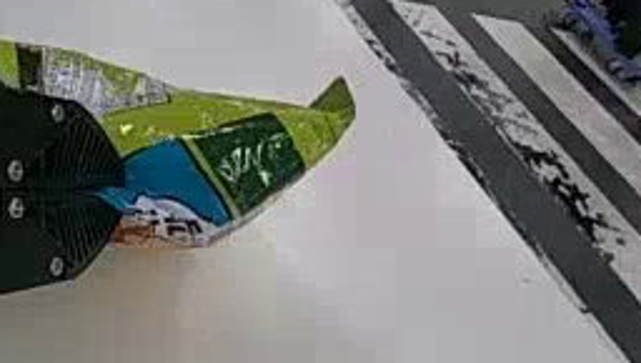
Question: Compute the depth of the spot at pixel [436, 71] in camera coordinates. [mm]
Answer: Approximately 2526 mm.

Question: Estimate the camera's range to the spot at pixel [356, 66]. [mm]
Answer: Approximately 547 mm.

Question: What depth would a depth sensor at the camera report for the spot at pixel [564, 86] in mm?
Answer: Approximately 3219 mm.

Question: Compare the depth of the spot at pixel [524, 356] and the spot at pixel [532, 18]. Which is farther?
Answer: The spot at pixel [532, 18].

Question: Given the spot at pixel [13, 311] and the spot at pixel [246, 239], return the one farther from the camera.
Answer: The spot at pixel [246, 239].

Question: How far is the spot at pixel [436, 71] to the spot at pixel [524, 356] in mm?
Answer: Approximately 2270 mm.

